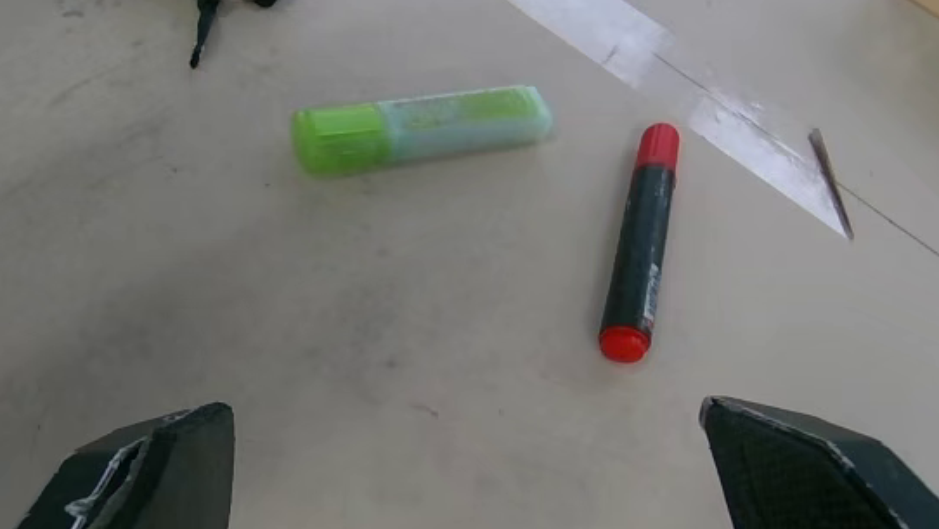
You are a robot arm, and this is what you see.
Q: the highlighter, width
(in metres) Leave out the unit.
A: 0.022
